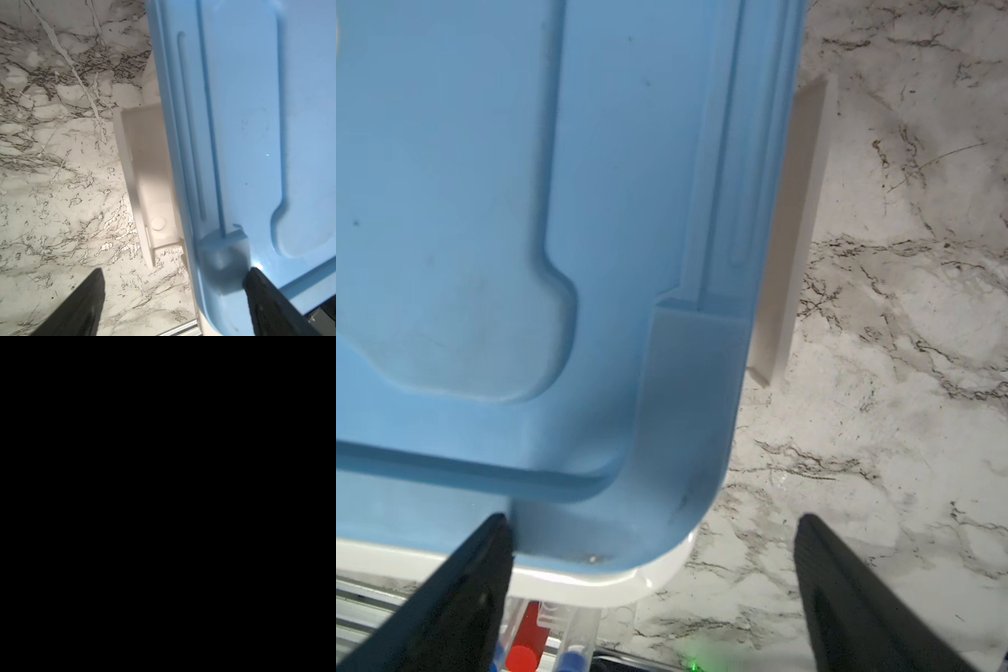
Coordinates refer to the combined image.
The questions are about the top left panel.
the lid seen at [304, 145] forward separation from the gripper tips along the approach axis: 3.3 cm.
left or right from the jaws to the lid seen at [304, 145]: Right.
